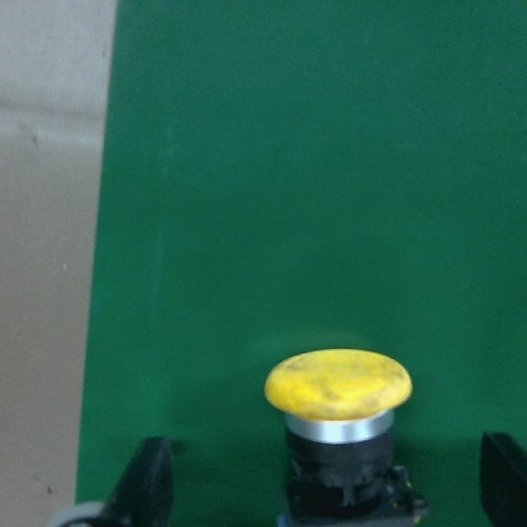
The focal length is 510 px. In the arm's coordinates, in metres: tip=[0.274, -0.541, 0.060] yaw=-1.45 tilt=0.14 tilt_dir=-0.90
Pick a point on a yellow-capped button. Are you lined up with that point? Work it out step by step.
Yellow-capped button: at (325, 384)
Going straight down, the gripper lands at: (324, 450)
Error right in the image ≈ -0.005 m
Error up in the image ≈ 0.029 m
Image right, in the arm's axes = (cos(yaw), sin(yaw)) = (cos(-1.45), sin(-1.45)) = (0.121, -0.993)
Image up, in the arm's axes = (-sin(yaw), cos(yaw)) = (0.993, 0.121)
Move = error right * image right + error up * image up = -0.005 * (0.121, -0.993) + 0.029 * (0.993, 0.121) = (0.028, 0.008) m
New position = tip + move = (0.274, -0.541) + (0.028, 0.008) = (0.302, -0.533) m
Distance to move = sqrt(0.028^2 + 0.008^2) = 0.029 m
Lined up (within 0.02 m)? 0.029 >= 0.02, so no
